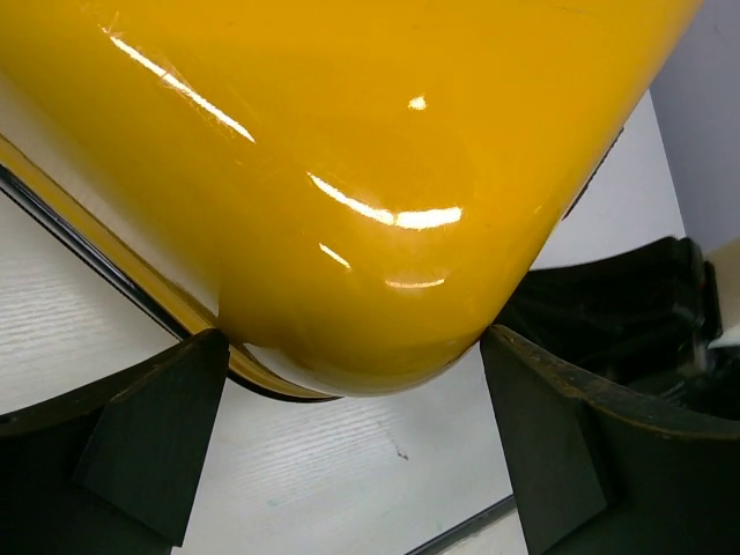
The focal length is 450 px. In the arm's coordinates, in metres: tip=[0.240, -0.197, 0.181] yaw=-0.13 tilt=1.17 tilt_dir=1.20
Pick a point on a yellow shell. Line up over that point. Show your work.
Yellow shell: at (332, 182)
Going straight down, the gripper lands at: (355, 333)
Offset right in the picture ≈ -0.022 m
Offset up in the picture ≈ 0.036 m
Picture right, in the arm's axes = (cos(yaw), sin(yaw)) = (cos(-0.13), sin(-0.13)) = (0.992, -0.130)
Picture up, in the arm's axes = (-sin(yaw), cos(yaw)) = (0.130, 0.992)
Move = offset right × picture right + offset up × picture up = -0.022 × (0.992, -0.130) + 0.036 × (0.130, 0.992) = (-0.017, 0.039) m
Target = tip + move = (0.240, -0.197) + (-0.017, 0.039) = (0.223, -0.158) m
Length of the move = √((-0.017)² + 0.039²) = 0.043 m
Lined up before moving (within 0.02 m)? 0.043 ≥ 0.02, so no
